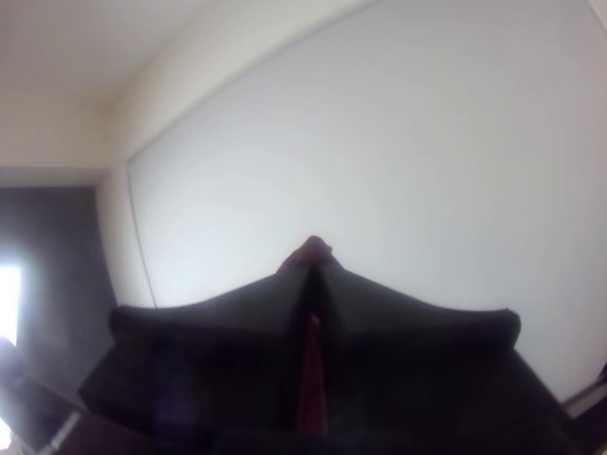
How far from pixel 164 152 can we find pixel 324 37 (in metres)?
0.74

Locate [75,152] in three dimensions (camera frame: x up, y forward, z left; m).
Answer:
(0.339, 1.106, 1.179)

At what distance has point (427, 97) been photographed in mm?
551

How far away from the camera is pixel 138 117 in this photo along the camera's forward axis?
1.09 meters

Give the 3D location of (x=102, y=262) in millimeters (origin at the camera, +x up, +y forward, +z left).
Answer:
(-260, 1507, 1271)

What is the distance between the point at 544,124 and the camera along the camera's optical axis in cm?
42.9

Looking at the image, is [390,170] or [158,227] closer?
[390,170]

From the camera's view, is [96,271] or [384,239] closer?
[384,239]

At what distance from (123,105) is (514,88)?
1.59 m

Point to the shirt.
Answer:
(314, 251)

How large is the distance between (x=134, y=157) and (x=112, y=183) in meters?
0.32

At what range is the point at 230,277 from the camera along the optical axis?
0.92 meters

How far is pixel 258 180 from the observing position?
80.6cm

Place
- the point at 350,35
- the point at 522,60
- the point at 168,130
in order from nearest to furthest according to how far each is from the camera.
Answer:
the point at 522,60, the point at 350,35, the point at 168,130

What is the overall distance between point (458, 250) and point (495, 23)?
54.5cm

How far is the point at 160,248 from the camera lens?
111.9 cm

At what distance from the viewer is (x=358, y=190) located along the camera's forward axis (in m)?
0.67

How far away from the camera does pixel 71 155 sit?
108.7 centimetres
